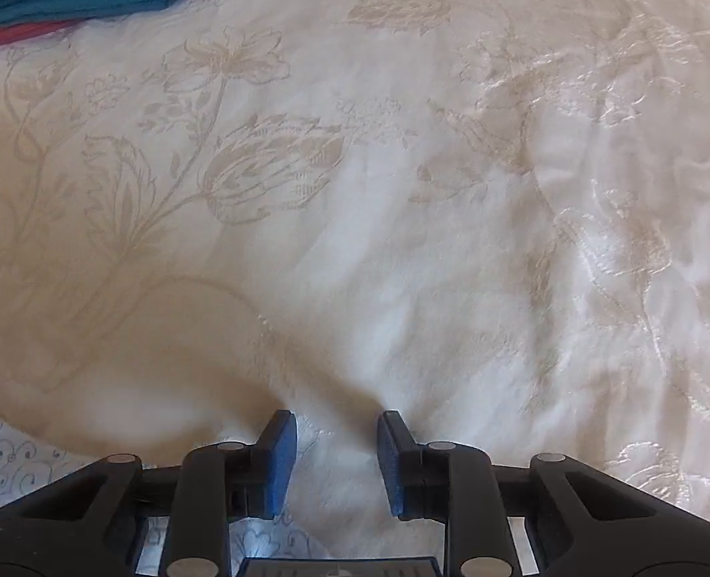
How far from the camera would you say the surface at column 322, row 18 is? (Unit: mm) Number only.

252

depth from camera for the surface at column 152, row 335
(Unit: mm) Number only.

168

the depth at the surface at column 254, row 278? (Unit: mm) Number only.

177

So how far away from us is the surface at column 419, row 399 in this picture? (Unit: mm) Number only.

159

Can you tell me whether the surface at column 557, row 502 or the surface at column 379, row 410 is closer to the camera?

surface at column 557, row 502

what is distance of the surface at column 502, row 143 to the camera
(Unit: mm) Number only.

202

